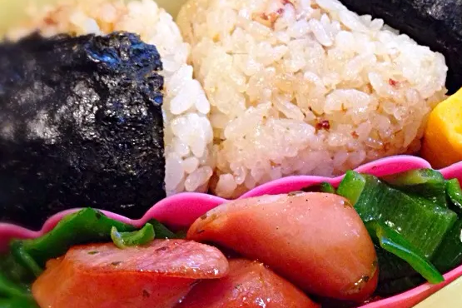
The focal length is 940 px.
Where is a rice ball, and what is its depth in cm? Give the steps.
Pixel: (301, 81)
Endpoints: (181, 33), (424, 123)
Size in pixels = sqrt((424 - 181)^2 + (123 - 33)^2) = 259 px
Actual size ≈ 5.8 cm
Distance = focal length * actual size / size in pixels = 940 * 5.8 / 259 = 21.1 cm
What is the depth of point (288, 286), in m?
0.182
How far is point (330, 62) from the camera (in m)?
0.212
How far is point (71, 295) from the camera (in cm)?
17.2
